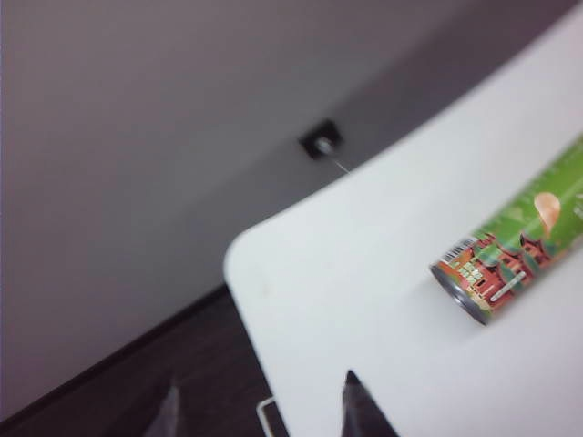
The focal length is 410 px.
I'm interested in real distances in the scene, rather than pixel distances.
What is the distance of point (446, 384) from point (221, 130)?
0.63 m

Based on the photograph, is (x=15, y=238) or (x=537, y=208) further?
(x=15, y=238)

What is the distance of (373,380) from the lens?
1.334 ft

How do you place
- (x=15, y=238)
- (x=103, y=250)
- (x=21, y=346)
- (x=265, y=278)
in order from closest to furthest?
(x=265, y=278) → (x=15, y=238) → (x=103, y=250) → (x=21, y=346)

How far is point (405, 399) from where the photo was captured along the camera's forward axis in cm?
38.8

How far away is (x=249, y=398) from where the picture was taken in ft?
3.86

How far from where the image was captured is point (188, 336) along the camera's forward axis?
1.34m

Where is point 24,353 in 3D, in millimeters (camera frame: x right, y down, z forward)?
(-779, 380, 1174)

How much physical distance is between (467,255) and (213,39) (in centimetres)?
54.8

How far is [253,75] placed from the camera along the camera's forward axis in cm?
76.7

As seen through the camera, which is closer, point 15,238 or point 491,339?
point 491,339

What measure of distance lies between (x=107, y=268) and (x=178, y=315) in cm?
38.1

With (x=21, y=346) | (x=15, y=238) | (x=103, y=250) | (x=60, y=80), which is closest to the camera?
(x=60, y=80)

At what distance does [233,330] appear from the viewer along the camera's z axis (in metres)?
1.29

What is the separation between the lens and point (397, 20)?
2.634ft

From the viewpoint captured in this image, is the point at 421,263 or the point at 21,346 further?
the point at 21,346

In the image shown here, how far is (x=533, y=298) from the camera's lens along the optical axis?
380 mm

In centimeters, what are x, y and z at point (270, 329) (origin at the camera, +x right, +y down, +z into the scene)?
(-3.3, 12.5, 47.1)

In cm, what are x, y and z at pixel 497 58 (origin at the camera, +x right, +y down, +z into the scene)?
(48.1, -39.1, 100.8)

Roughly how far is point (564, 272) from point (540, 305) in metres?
0.04

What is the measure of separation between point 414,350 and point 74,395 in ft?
4.72

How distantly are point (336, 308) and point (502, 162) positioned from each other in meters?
0.24

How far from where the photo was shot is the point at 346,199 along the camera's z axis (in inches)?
19.67
